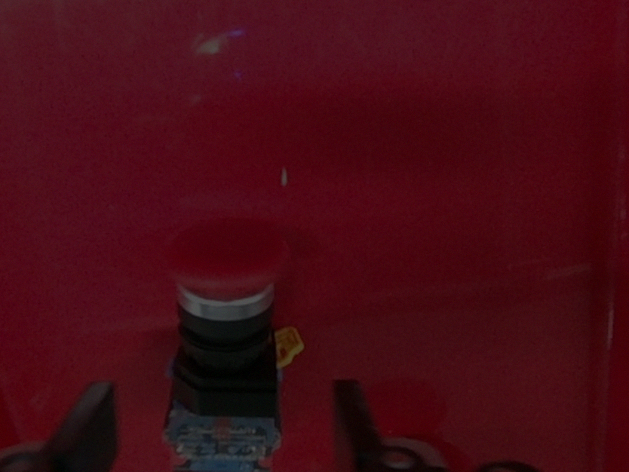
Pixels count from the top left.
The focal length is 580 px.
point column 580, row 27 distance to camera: 0.169 meters
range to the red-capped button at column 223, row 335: 0.164 meters
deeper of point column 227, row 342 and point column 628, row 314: point column 628, row 314
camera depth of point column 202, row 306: 0.161 meters
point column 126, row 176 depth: 0.174 meters
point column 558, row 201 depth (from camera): 0.189 meters
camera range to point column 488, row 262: 0.195 meters
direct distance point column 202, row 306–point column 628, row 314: 0.142 meters
